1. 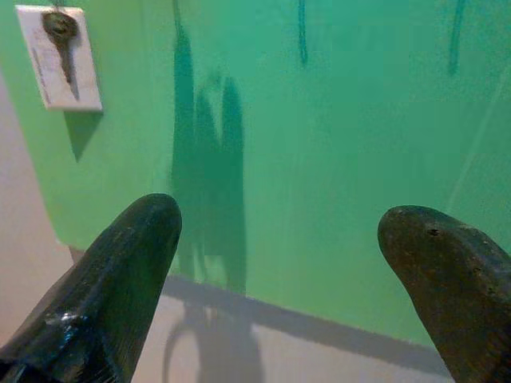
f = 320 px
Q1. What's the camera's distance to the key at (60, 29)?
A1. 25.7 cm.

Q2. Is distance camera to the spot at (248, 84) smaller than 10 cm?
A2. No.

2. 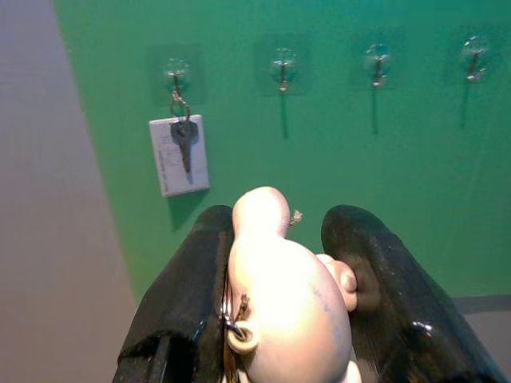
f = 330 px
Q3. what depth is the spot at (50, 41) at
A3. 29.7 cm.

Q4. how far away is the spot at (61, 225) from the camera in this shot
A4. 39.4 cm.

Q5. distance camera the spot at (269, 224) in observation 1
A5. 30.3 cm.

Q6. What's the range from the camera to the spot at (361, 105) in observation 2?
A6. 33.1 cm.

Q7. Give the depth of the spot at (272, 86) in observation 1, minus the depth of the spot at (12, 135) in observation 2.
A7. -9.5 cm.

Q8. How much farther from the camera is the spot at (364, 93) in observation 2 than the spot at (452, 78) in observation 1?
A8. 11.6 cm.

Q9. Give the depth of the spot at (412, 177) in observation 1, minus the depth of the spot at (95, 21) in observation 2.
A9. -4.0 cm.

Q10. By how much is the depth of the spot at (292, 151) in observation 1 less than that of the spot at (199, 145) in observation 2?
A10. 7.1 cm.

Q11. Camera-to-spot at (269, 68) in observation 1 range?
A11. 23.9 cm.

